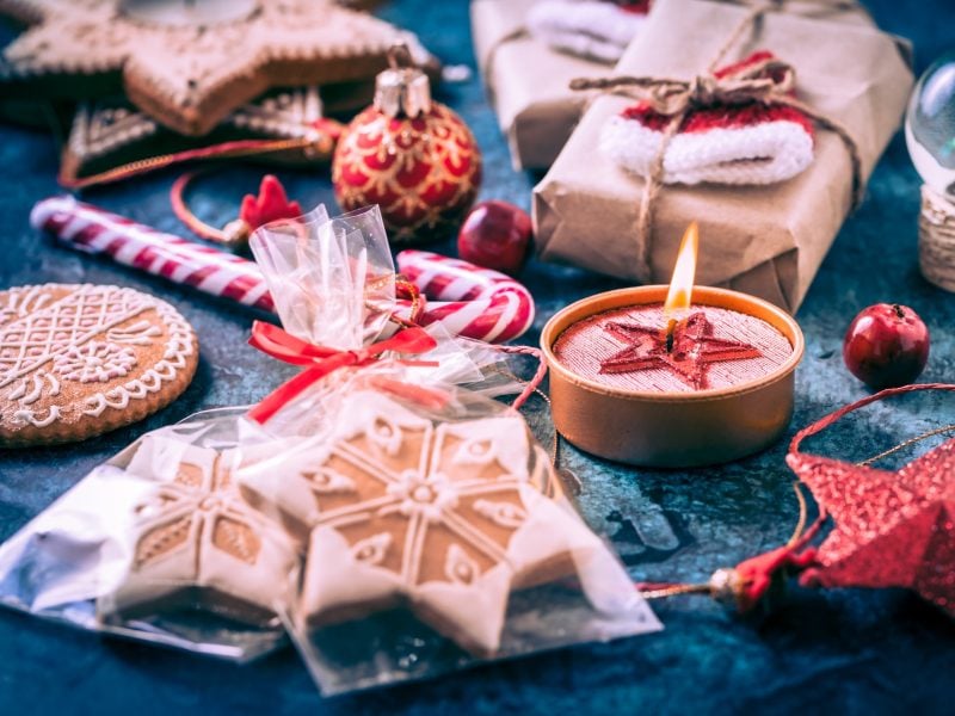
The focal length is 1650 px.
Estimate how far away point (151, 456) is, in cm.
38.8
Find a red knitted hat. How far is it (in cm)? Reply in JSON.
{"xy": [715, 141], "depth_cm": 45.6}
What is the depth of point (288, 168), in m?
0.580
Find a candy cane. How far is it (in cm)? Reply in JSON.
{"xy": [245, 278], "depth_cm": 47.6}
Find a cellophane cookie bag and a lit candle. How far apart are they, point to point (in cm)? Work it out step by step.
Cellophane cookie bag: pixel (412, 487), depth: about 36.1 cm
Lit candle: pixel (672, 371), depth: about 39.5 cm
Offset across the image: about 6.6 cm
Depth offset = 39.5 - 36.1 = 3.4 cm
Distance = sqrt(offset across the image^2 + depth offset^2) = sqrt(6.6^2 + 3.4^2) = 7.4 cm
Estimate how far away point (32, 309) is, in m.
0.462
